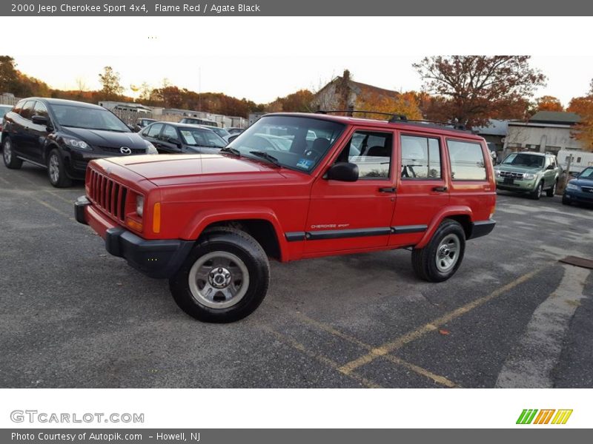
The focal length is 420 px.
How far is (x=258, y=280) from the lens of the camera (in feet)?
12.0

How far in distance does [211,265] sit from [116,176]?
1.17 metres

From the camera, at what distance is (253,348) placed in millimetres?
3357

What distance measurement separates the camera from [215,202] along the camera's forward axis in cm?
348

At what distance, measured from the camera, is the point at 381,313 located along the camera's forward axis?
4.30 meters

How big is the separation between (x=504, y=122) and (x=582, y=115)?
18734 millimetres

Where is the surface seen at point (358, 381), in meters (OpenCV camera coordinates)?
(0.45, 1.15, 3.05)

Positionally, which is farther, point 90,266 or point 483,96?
point 483,96

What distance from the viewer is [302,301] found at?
441cm

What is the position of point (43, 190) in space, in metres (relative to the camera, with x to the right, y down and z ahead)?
(-4.93, -0.61, 8.27)

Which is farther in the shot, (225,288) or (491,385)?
(225,288)

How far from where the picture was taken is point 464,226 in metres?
5.68

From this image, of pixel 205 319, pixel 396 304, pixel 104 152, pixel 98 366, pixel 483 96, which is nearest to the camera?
pixel 98 366

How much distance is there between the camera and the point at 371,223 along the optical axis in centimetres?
449

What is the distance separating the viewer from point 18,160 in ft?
33.3

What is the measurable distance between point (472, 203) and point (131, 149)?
6336 millimetres

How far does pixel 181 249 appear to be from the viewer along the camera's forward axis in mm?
3393

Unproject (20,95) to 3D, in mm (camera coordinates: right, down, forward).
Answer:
(-33472, -15411, 51469)

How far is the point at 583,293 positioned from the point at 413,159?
3.03 m

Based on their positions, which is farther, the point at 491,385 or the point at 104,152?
the point at 104,152

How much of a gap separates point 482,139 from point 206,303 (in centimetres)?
424

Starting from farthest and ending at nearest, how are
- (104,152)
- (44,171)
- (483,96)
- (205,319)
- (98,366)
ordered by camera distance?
(483,96) → (44,171) → (104,152) → (205,319) → (98,366)

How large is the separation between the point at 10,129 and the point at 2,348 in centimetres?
878
